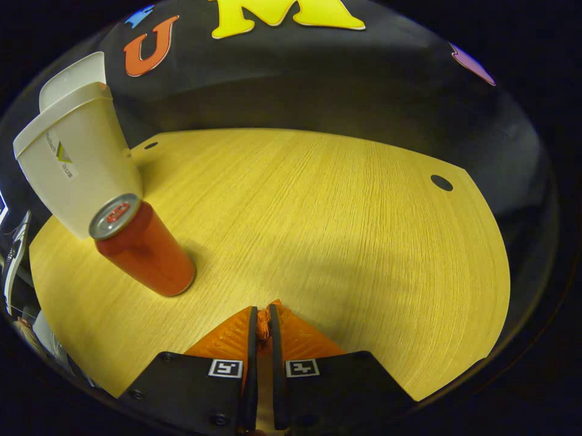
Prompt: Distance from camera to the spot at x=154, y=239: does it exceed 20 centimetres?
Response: nope

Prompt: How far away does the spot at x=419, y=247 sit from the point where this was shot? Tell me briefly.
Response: Looks like 20 centimetres.

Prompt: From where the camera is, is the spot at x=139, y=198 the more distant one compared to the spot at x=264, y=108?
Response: nope

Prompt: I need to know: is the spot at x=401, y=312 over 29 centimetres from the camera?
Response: nope

